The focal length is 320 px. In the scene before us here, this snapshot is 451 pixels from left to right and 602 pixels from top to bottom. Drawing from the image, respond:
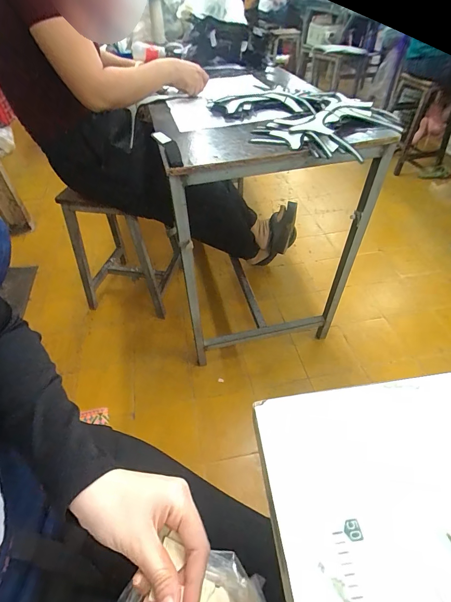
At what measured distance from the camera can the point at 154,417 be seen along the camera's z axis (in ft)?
3.367

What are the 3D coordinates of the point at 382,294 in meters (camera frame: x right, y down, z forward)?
(0.648, -0.027, 1.311)

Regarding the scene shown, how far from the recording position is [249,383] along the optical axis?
1.080m

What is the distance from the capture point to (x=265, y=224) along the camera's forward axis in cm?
127.9

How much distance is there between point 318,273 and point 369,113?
2.521 feet

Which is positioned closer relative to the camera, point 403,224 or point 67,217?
point 67,217

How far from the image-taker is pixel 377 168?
69.6cm

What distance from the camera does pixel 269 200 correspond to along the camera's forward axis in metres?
1.670

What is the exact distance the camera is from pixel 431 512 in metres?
0.208

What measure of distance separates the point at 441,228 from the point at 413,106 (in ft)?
2.241

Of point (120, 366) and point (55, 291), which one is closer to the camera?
point (120, 366)

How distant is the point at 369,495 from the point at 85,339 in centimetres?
120.2

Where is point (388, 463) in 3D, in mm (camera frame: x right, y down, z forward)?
(118, 118, 230)

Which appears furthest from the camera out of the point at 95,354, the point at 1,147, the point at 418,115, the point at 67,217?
the point at 1,147

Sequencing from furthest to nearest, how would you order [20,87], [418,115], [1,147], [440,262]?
[1,147], [418,115], [440,262], [20,87]

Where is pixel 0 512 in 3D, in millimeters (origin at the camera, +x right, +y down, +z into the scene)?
(-187, 176, 264)

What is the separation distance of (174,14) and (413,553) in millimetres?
1759

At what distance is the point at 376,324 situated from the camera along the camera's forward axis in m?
1.183

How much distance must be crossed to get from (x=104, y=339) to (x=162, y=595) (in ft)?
3.608

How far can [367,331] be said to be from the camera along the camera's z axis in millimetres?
1182

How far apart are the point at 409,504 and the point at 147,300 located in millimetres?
1179

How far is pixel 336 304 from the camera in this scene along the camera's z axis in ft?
3.359

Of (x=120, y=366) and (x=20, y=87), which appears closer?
(x=20, y=87)
